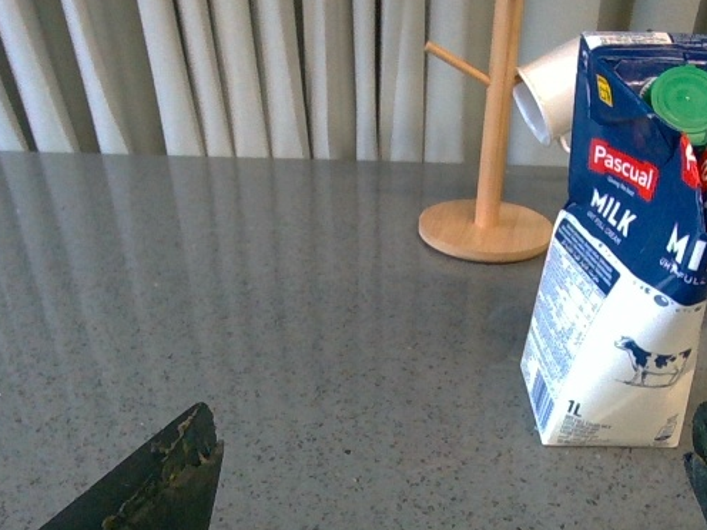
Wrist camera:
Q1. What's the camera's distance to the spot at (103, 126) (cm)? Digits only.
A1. 76.1

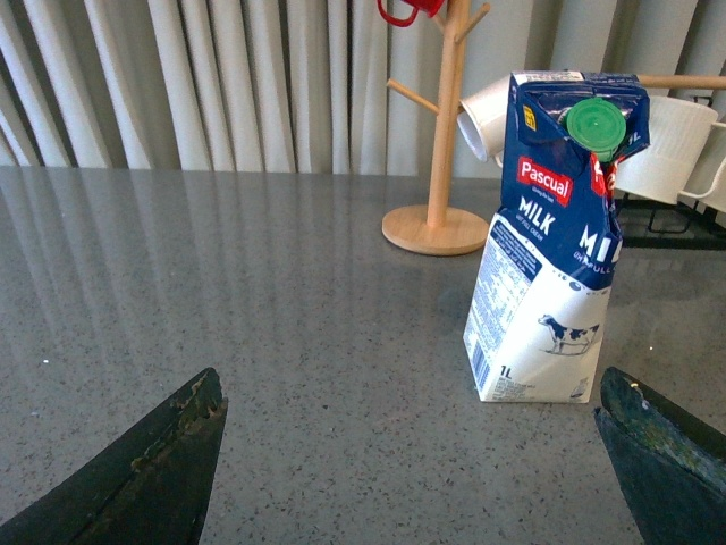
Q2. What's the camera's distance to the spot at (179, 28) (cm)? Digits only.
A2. 63.5

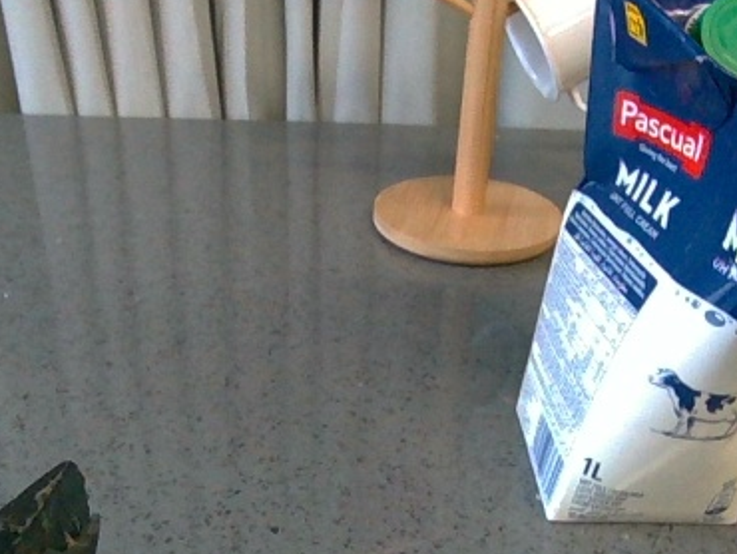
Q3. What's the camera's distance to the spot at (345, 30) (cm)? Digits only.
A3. 70.2

